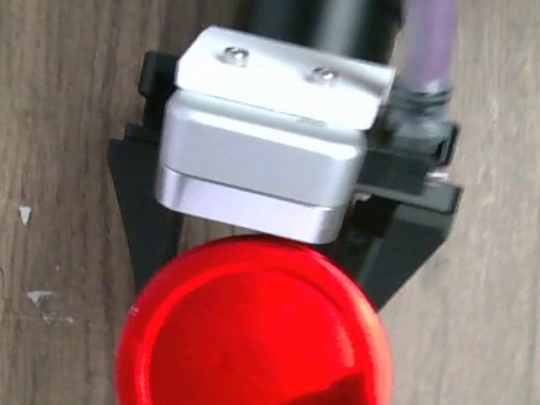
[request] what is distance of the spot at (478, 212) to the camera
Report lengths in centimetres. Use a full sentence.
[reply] The camera is separated from the spot at (478, 212) by 26.0 centimeters.
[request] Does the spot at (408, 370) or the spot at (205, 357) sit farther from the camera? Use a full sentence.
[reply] Comparing how far the spot at (408, 370) and the spot at (205, 357) are from the camera, the farther is the spot at (408, 370).
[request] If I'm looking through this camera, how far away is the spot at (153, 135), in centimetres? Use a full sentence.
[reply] In camera coordinates, the spot at (153, 135) has a depth of 19.0 centimeters.
